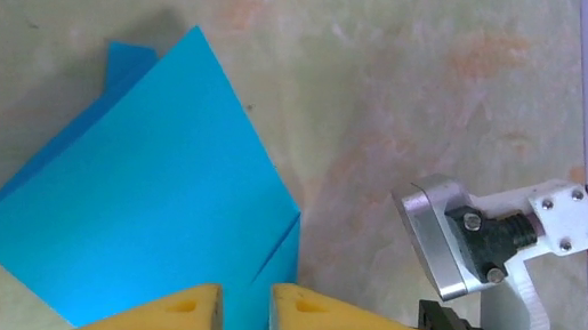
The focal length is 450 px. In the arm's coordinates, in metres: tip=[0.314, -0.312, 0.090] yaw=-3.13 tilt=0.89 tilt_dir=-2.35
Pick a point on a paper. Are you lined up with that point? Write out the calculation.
Paper: at (151, 206)
Going straight down, the gripper lands at: (111, 236)
Error right in the image ≈ 0.014 m
Error up in the image ≈ 0.009 m
Image right, in the arm's axes = (cos(yaw), sin(yaw)) = (cos(-3.13), sin(-3.13)) = (-1.000, -0.012)
Image up, in the arm's axes = (-sin(yaw), cos(yaw)) = (0.012, -1.000)
Move = error right × image right + error up × image up = 0.014 × (-1.000, -0.012) + 0.009 × (0.012, -1.000) = (-0.014, -0.009) m
Goal = tip + move = (0.314, -0.312) + (-0.014, -0.009) = (0.300, -0.321) m
Length of the move = √((-0.014)² + (-0.009)²) = 0.017 m
Lined up (within 0.02 m)? 0.017 < 0.02, so yes
